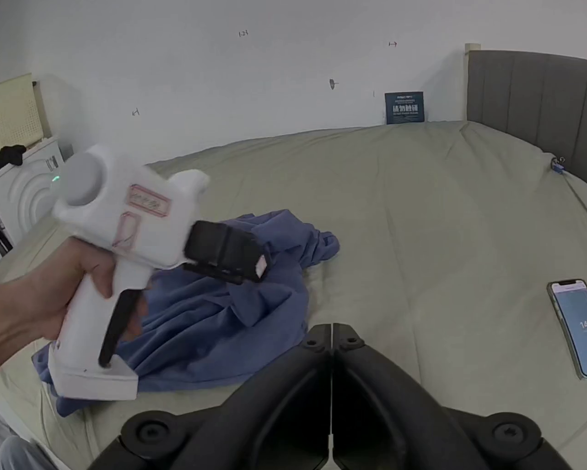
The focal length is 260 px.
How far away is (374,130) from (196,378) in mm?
903

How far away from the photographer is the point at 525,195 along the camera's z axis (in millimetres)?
364

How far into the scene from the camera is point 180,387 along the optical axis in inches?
9.68

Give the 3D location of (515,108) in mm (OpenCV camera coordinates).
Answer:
(662, -380, 520)

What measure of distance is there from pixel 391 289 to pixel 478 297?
0.373ft

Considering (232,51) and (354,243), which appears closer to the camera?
(354,243)

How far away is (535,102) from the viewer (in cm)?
42.6

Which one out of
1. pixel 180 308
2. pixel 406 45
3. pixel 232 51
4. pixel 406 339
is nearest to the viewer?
pixel 406 339

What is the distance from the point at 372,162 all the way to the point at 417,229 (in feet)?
0.94

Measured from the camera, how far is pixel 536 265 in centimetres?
25.6

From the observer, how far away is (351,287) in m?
0.33

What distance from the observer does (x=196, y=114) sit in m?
1.09

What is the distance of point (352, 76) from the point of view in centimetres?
93.4

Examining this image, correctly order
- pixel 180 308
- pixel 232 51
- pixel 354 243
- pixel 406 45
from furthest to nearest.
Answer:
pixel 232 51, pixel 406 45, pixel 354 243, pixel 180 308

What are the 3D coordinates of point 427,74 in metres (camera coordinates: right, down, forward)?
(0.560, -0.691, 0.872)

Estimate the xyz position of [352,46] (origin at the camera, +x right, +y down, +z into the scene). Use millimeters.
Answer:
(220, -768, 858)

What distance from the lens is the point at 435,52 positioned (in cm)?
80.6

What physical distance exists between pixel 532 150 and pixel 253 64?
3.499ft

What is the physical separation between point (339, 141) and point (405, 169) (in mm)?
313

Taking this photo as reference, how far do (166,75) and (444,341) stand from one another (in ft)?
4.50

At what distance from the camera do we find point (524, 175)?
403mm

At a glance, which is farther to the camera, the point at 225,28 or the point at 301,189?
the point at 225,28

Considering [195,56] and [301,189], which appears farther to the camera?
[195,56]
